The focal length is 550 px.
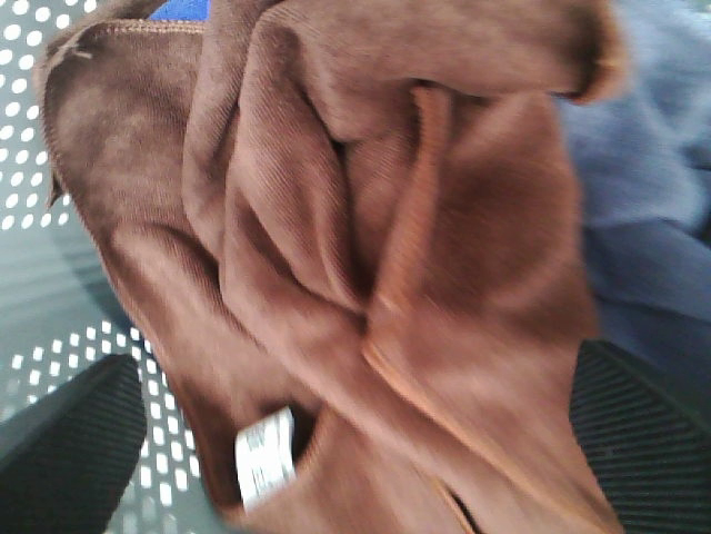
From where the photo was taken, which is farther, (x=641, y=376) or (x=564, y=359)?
(x=564, y=359)

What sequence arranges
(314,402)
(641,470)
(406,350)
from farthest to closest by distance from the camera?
(314,402)
(406,350)
(641,470)

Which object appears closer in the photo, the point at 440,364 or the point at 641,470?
the point at 641,470

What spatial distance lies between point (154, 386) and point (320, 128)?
143mm

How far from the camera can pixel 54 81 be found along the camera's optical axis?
0.741 feet

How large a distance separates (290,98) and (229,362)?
0.406ft

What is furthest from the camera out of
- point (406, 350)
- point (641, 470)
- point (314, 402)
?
point (314, 402)

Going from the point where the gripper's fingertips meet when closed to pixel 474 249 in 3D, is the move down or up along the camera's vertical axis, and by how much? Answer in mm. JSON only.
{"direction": "up", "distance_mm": 29}

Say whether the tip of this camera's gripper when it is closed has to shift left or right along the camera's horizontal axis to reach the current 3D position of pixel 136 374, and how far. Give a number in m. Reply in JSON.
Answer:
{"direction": "left", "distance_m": 0.047}

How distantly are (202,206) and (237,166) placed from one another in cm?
5.0

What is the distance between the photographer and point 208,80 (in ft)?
0.694

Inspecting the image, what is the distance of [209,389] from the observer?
0.854 ft

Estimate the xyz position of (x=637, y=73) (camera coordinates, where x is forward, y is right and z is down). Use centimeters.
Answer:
(21.2, 10.9, -6.5)

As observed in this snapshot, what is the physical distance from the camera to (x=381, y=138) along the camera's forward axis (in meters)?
0.214

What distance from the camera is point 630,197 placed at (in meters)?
0.201

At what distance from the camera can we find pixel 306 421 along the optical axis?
0.228 metres

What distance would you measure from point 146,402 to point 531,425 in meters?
0.163

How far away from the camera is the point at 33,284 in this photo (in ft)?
0.861

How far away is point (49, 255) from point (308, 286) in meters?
0.141

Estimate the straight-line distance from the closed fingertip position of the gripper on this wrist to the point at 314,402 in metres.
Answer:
0.110

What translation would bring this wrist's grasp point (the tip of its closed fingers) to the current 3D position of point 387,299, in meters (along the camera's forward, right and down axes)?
(0.067, 0.012, -0.012)

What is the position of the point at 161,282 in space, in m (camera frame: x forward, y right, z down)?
(0.265, -0.092, 0.019)

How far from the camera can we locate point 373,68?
183mm

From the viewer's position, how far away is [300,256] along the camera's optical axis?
0.214 metres

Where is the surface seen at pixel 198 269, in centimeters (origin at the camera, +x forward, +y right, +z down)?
(26.3, -7.4, 1.3)

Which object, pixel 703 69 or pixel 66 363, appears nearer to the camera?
pixel 703 69

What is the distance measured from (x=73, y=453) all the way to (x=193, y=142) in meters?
0.157
